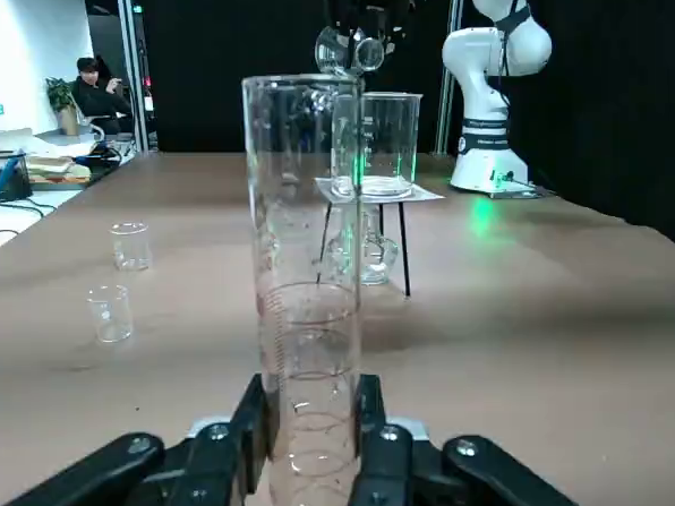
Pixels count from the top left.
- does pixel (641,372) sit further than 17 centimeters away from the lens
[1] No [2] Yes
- 2
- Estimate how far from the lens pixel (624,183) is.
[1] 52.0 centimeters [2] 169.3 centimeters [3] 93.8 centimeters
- 3
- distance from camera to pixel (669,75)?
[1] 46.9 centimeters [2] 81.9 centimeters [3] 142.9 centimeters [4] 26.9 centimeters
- 2
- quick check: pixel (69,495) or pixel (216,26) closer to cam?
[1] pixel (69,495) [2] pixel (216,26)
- 1
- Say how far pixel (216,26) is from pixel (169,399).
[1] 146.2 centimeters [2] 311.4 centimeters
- 1
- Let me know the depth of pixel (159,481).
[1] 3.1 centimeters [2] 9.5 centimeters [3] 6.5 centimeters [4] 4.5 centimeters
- 2
